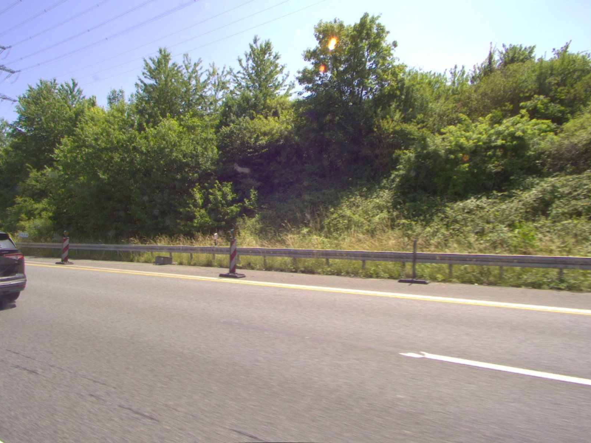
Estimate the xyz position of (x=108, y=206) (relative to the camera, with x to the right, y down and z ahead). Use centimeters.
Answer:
(-1277, -97, 2416)

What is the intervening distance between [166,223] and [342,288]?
13.8 meters

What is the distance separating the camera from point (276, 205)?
20.6m

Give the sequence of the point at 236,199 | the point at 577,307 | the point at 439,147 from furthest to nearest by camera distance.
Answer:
1. the point at 236,199
2. the point at 439,147
3. the point at 577,307

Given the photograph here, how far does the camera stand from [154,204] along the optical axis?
2075 centimetres

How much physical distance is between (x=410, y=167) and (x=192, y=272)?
34.6 ft

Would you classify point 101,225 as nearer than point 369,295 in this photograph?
No

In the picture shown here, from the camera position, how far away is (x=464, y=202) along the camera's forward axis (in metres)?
14.9

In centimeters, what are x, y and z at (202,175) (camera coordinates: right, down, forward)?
(-552, -259, 2118)

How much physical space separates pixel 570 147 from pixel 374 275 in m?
9.83

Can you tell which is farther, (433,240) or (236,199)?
(236,199)

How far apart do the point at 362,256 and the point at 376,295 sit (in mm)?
4046

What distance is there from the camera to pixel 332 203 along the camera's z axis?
18647 millimetres

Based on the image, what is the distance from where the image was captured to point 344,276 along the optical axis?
481 inches

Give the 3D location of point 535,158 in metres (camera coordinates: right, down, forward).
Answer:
(9.85, -2.50, 15.51)

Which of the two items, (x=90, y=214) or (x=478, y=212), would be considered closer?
(x=478, y=212)

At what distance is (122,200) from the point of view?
23.0 meters

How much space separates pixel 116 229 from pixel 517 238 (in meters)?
22.6

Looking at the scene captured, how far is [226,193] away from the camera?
20097 mm

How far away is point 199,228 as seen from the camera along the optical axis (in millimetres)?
19344

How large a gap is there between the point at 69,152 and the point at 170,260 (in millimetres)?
17102

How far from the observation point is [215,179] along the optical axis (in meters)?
21.5

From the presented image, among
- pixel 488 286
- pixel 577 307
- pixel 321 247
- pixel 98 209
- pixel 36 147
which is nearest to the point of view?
pixel 577 307
